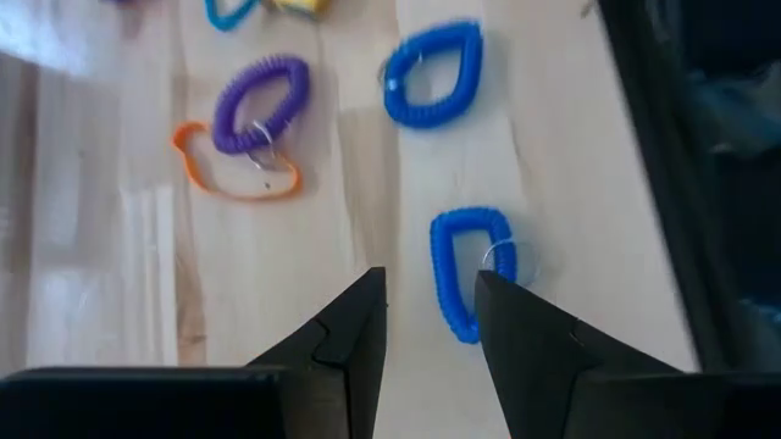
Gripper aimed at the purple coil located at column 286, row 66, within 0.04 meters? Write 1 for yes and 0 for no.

0

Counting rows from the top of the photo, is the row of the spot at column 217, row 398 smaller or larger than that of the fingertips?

Larger.

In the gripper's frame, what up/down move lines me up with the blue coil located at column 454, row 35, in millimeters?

Up by 75 millimeters.

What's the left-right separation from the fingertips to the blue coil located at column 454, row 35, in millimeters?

Right by 18 millimeters.

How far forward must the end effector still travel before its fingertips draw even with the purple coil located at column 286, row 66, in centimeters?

Approx. 11.6 centimeters.

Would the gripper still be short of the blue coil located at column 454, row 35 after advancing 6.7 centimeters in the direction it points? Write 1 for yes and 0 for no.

1

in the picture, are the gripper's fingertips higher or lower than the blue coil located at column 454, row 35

Lower.

